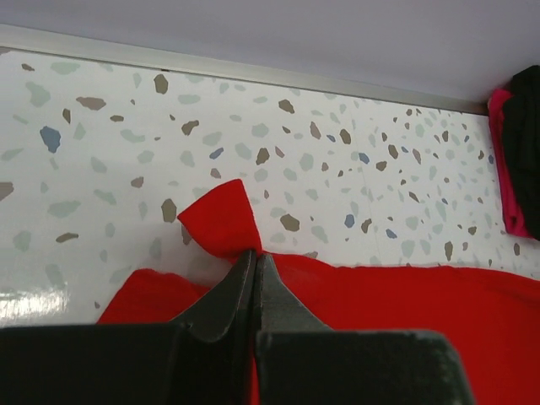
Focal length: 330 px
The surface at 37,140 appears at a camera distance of 9.7 inches.
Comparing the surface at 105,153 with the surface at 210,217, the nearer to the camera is the surface at 210,217.
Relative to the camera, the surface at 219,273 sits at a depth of 10.9 inches.
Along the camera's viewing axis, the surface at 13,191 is 9.1 inches out.
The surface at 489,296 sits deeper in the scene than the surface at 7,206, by 6.4 inches.
